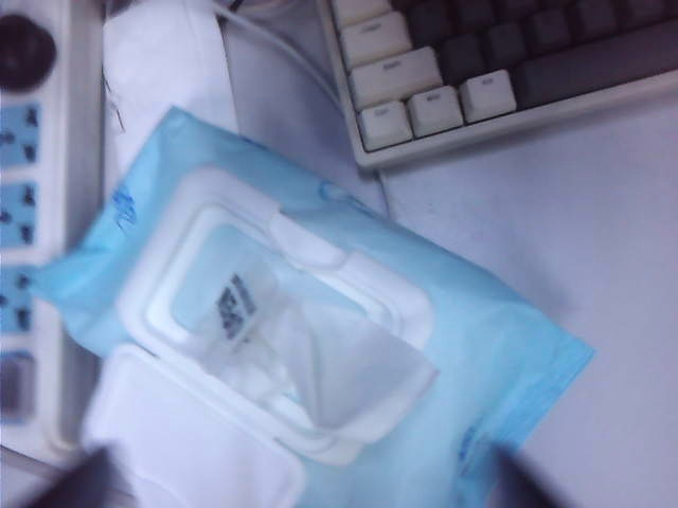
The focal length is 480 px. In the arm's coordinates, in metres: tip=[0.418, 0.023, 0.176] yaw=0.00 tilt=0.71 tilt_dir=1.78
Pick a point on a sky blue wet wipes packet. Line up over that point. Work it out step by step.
Sky blue wet wipes packet: pixel (504, 362)
Spot straight below the gripper: (363, 401)
Error right in the image ≈ 0.053 m
Error up in the image ≈ 0.016 m
Image right, in the arm's axes = (cos(yaw), sin(yaw)) = (cos(0.00), sin(0.00)) = (1.000, 0.000)
Image up, in the arm's axes = (-sin(yaw), cos(yaw)) = (0.000, 1.000)
Move = error right × image right + error up × image up = 0.053 × (1.000, 0.000) + 0.016 × (0.000, 1.000) = (0.053, 0.016) m
Goal = tip + move = (0.418, 0.023) + (0.053, 0.016) = (0.471, 0.039) m
Distance to move = √(0.053² + 0.016²) = 0.055 m
Lined up already (within 0.02 m)? 0.055 ≥ 0.02, so no
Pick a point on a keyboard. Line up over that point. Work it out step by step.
Keyboard: pixel (436, 74)
Spot straight below the gripper: (363, 401)
Error right in the image ≈ 0.029 m
Error up in the image ≈ 0.143 m
Image right, in the arm's axes = (cos(yaw), sin(yaw)) = (cos(0.00), sin(0.00)) = (1.000, 0.000)
Image up, in the arm's axes = (-sin(yaw), cos(yaw)) = (0.000, 1.000)
Move = error right × image right + error up × image up = 0.029 × (1.000, 0.000) + 0.143 × (0.000, 1.000) = (0.029, 0.143) m
Goal = tip + move = (0.418, 0.023) + (0.029, 0.143) = (0.447, 0.166) m
Distance to move = √(0.029² + 0.143²) = 0.146 m
Lined up already (within 0.02 m)? 0.146 ≥ 0.02, so no
